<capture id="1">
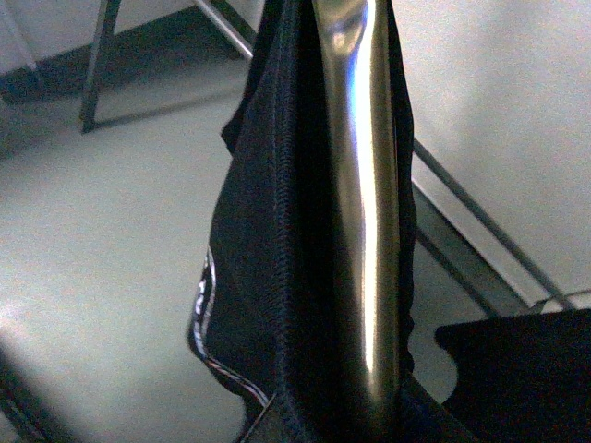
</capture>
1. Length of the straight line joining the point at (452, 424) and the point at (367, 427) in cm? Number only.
2.0
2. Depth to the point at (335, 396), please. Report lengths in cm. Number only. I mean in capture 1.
7.7
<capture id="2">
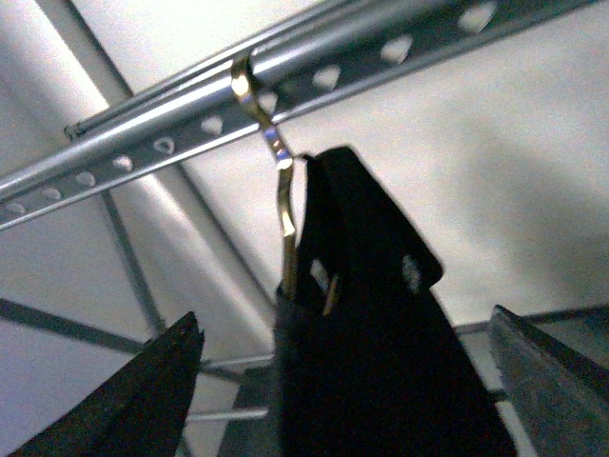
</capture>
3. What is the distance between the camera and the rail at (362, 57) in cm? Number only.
26.4
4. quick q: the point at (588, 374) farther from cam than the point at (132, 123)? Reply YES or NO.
NO.
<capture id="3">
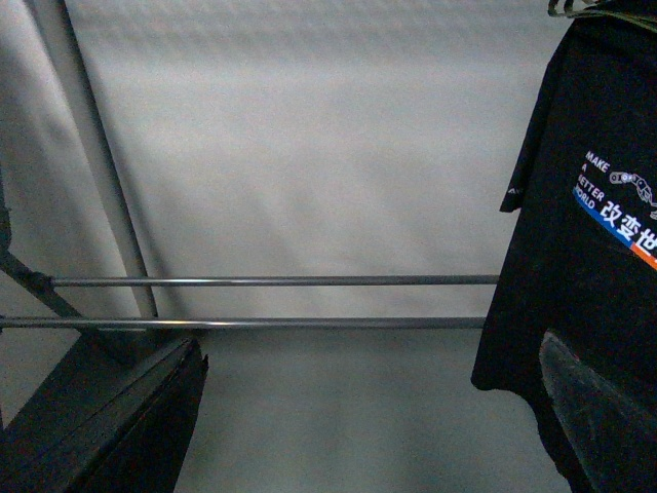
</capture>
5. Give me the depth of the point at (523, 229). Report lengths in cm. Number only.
71.5
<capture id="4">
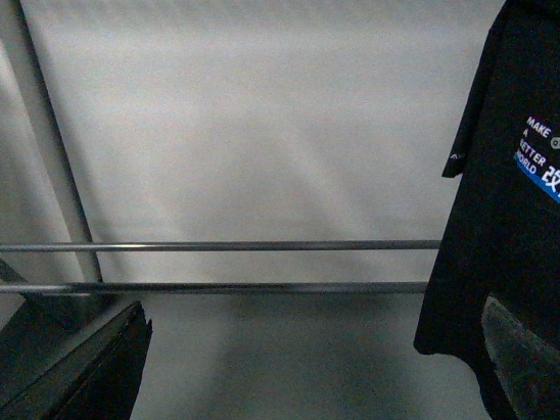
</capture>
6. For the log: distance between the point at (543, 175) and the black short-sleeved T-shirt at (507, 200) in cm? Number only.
8.5
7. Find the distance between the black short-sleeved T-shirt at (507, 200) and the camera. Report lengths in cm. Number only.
67.0
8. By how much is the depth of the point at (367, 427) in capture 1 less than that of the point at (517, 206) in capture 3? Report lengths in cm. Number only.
63.7
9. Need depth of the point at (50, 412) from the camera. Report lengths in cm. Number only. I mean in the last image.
6.4
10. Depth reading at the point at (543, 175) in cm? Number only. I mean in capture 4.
59.3
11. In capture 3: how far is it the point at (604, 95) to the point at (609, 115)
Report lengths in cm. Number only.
3.0
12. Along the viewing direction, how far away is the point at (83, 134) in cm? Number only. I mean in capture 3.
118.4
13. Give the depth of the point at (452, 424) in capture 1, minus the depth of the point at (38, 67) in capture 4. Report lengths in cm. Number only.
-113.6
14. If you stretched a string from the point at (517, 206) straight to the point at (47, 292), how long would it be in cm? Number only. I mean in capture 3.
117.8
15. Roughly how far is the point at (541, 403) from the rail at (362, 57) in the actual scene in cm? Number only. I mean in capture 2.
24.3
